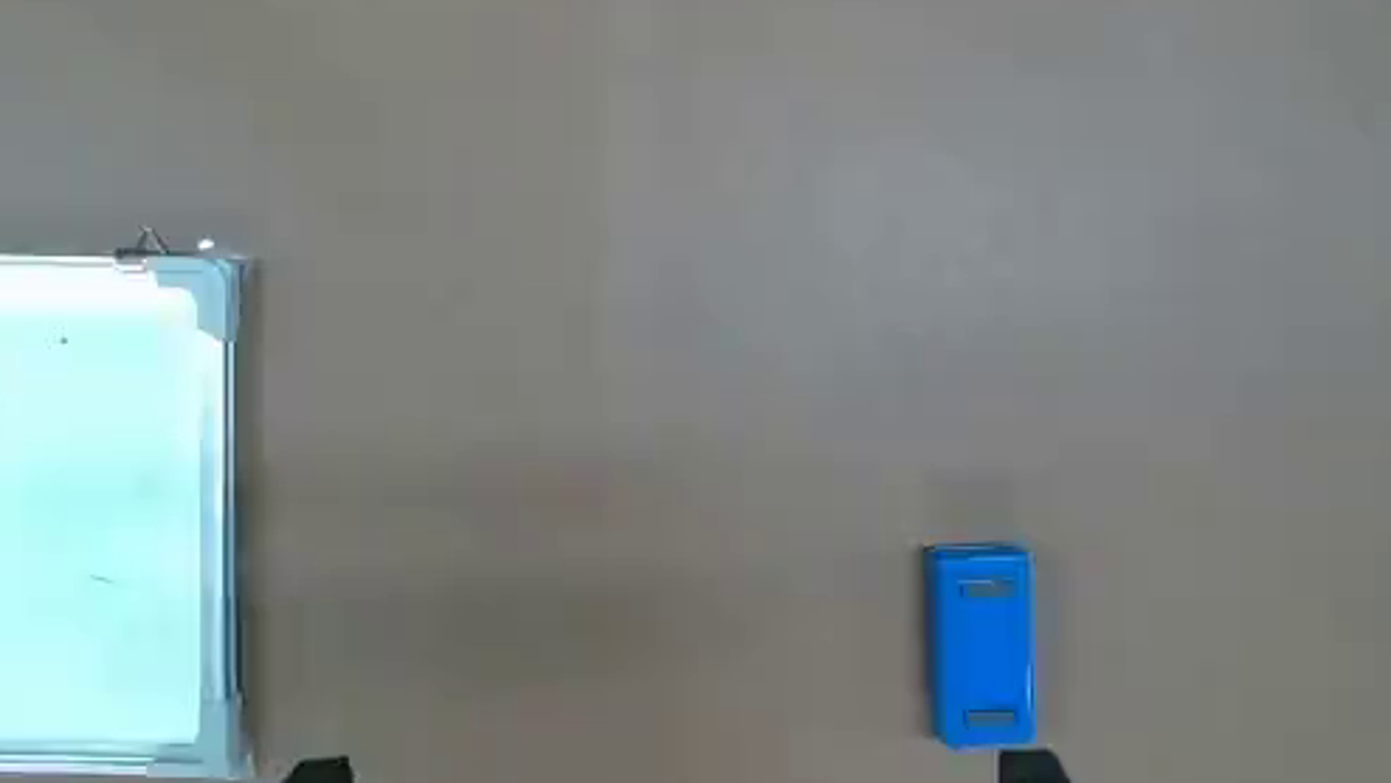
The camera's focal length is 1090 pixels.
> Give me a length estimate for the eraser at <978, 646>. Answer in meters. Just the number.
0.115
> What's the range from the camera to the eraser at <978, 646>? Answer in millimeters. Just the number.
599
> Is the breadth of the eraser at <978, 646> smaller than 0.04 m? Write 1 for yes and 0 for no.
0
